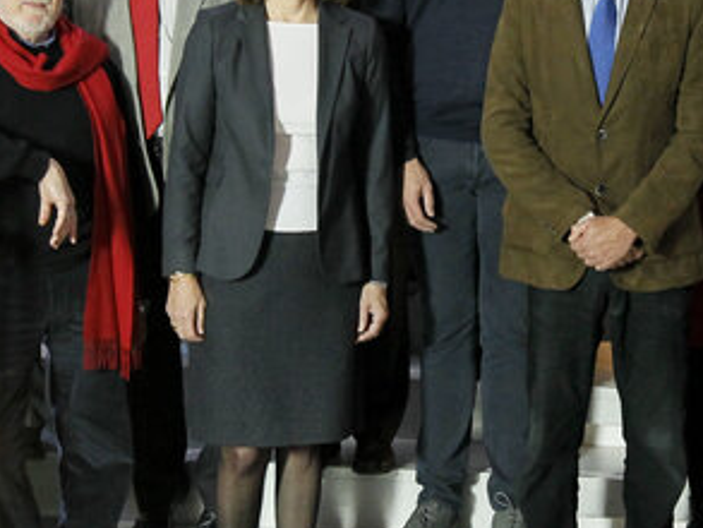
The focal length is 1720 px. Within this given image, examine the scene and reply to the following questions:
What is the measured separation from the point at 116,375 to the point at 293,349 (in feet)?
1.23

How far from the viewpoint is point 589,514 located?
12.8ft

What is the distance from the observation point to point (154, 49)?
3607 millimetres

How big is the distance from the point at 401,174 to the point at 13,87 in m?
0.80

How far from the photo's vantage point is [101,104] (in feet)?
11.2

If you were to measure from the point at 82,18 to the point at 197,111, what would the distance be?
461mm

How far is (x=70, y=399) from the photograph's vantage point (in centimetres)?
347

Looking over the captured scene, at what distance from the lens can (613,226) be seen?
3171 millimetres

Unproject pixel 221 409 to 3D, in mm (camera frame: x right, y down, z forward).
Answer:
(-250, 280, 3368)

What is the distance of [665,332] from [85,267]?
1.15 m

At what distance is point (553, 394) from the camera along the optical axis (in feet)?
10.8

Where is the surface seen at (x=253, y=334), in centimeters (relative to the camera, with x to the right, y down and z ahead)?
(-19, 14, 336)

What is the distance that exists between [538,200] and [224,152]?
0.62 metres

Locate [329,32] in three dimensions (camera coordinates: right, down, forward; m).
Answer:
(-0.04, -0.45, 3.34)

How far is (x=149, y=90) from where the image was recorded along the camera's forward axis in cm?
361

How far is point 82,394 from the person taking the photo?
3.47 metres

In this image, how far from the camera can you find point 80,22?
3626 mm

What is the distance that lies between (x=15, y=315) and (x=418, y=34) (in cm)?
99
